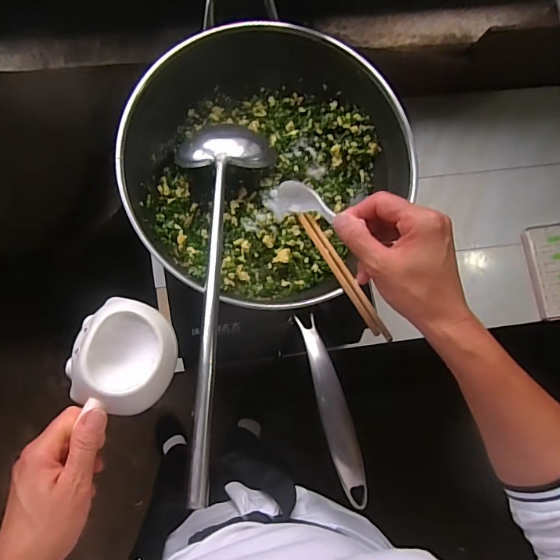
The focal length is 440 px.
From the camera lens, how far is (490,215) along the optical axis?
0.85m

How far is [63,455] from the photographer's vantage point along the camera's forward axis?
32.1cm

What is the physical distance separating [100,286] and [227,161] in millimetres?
693

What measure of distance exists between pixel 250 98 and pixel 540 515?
0.55 meters

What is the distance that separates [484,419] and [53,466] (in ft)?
1.14

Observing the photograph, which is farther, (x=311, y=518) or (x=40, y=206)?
(x=40, y=206)

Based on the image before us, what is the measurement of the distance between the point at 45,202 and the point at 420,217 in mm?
876

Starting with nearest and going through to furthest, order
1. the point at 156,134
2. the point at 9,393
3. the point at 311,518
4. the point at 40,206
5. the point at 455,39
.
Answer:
the point at 311,518 → the point at 156,134 → the point at 455,39 → the point at 40,206 → the point at 9,393

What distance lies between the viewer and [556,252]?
2.769 feet

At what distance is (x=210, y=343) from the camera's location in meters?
0.44

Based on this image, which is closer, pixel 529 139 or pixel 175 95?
pixel 175 95

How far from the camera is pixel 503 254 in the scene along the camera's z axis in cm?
84.6

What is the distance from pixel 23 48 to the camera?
58.9 centimetres

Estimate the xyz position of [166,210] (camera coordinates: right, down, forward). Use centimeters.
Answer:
(-15.0, -8.9, 55.1)

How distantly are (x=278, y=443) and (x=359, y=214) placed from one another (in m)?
1.09

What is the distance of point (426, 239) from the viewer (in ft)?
1.19

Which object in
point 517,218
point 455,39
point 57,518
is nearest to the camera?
point 57,518

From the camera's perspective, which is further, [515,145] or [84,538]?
[84,538]

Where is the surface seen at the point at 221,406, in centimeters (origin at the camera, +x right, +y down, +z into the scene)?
(-18.6, 38.4, 129.0)

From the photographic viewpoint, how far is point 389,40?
2.346ft

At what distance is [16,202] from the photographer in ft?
2.98

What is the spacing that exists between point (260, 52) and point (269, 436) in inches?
42.24

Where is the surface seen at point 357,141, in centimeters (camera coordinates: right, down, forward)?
(9.4, -17.8, 60.0)
